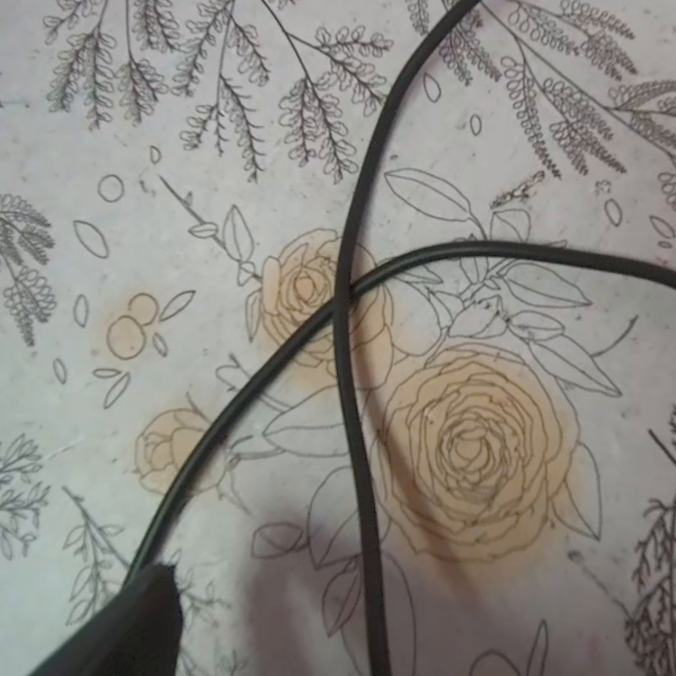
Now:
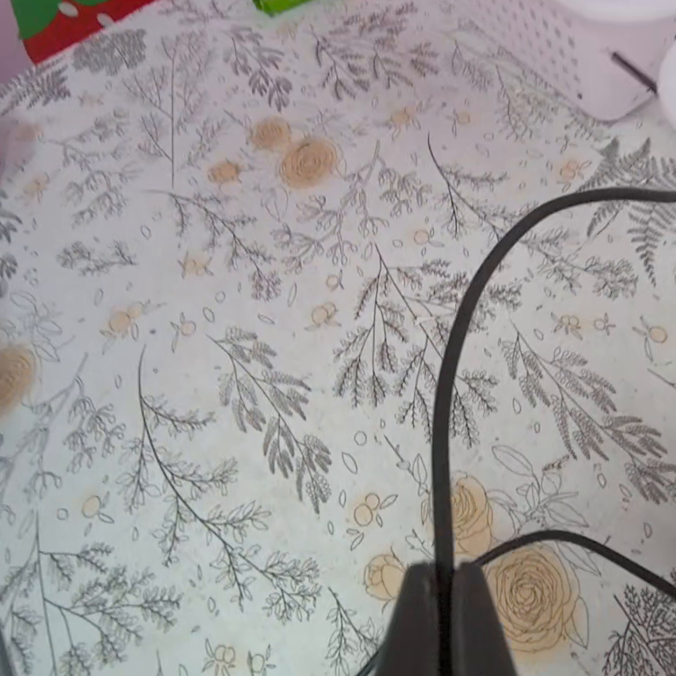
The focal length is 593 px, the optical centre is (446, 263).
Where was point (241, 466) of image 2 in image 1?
out of view
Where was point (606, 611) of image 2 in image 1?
[634, 463]
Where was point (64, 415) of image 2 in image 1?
out of view
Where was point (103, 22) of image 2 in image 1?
out of view
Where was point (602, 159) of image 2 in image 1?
out of view
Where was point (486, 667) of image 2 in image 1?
on the gripper
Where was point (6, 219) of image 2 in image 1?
out of view
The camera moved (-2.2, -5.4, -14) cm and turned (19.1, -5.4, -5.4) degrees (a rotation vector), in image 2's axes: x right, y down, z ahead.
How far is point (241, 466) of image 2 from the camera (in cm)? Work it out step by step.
Match in image 1: out of view, so can't triangulate
Depth: about 27.8 cm
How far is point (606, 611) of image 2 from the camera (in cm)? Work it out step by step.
Match in image 1: (634, 463)
Lens distortion: small, but non-square pixels can throw off triangulation
Depth: about 23.0 cm
